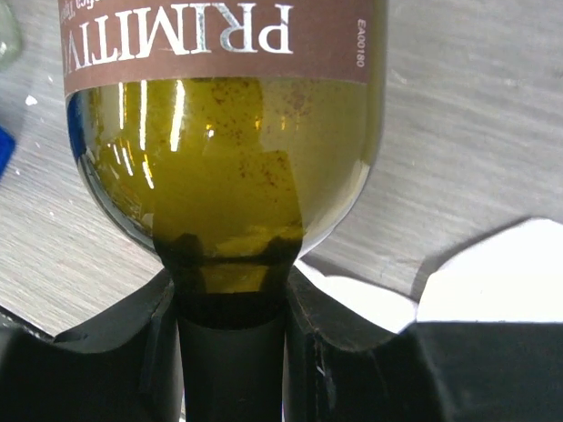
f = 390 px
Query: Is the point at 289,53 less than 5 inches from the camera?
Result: yes
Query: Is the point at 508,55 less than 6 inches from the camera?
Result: no
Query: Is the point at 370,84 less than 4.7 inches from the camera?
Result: yes
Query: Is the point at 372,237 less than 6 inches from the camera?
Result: no
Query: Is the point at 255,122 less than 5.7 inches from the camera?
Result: yes
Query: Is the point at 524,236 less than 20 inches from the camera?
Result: yes
